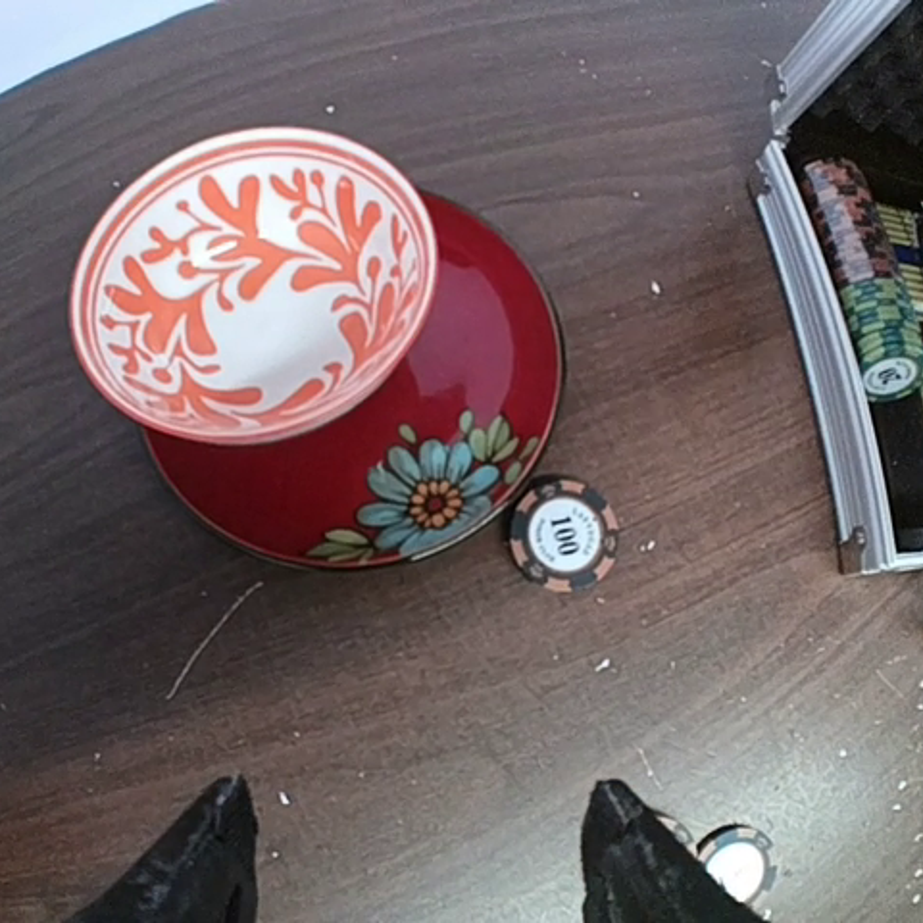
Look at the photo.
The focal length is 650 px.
Please give the horizontal and the vertical move that line up the jaws with the red-white bowl located at column 254, row 279. I need it in m. Format: JSON Positive means right and down. -> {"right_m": -0.061, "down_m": -0.060}
Estimate the left/right move needed to align the gripper with the red saucer located at column 400, row 479. I need it in m. Format: JSON Positive means right. -> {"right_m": -0.006}
How far forward, along the gripper's axis, is the red-white bowl located at column 254, row 279 from the tips of the jaws? I need it in m. Format: JSON -> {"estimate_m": 0.176}
What's the distance to the red saucer located at column 400, row 479 from the camera position? I need it in m. Format: JSON -> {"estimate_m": 0.226}
